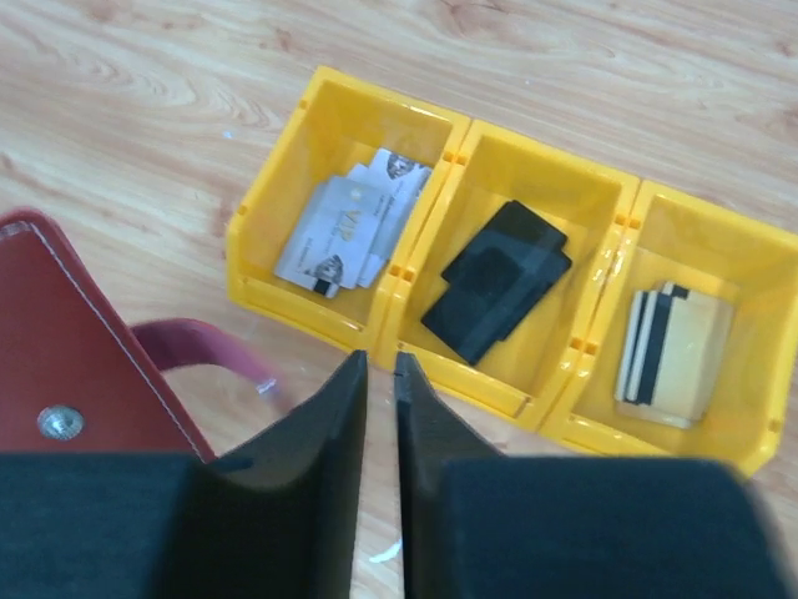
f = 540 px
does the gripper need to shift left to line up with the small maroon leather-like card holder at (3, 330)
Yep
